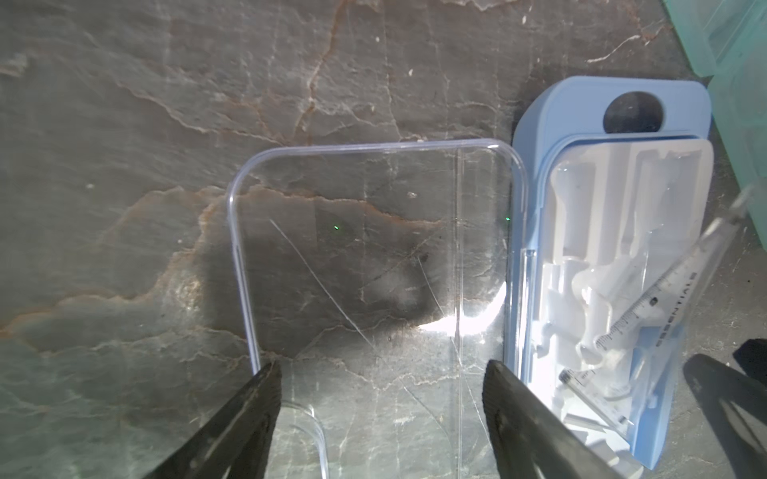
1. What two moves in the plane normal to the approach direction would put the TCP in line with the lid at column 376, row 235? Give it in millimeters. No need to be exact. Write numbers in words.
two millimetres left, then forty-one millimetres up
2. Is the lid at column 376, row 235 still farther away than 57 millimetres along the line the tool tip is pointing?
no
